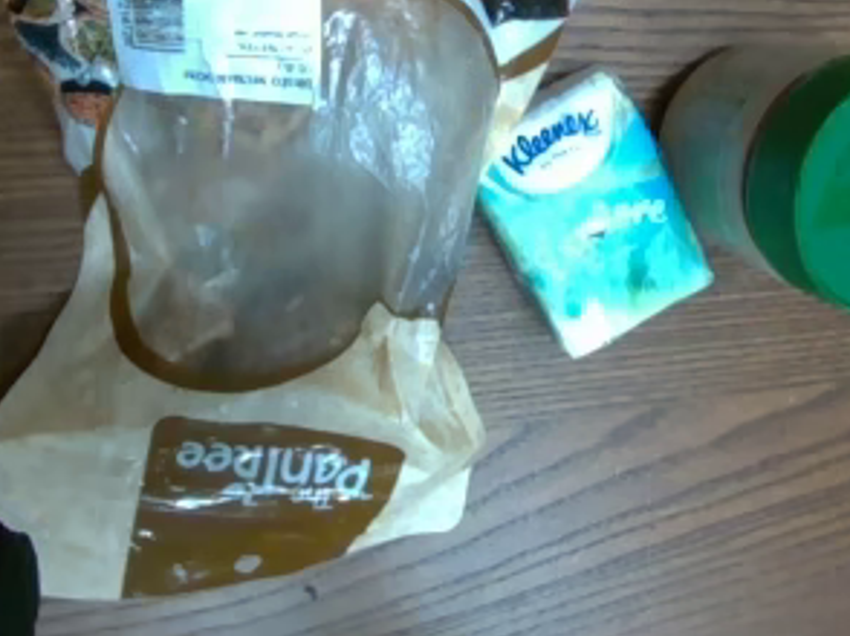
Imagine wiping the image blank with a sideways stroke beginning at the right border. Does the green-lidded jar vanish ahead of the centre point?
A. yes B. no
Answer: A
If you stood opposite the camera facing the lens, which side is the green-lidded jar on, right or left?
A. right B. left
Answer: B
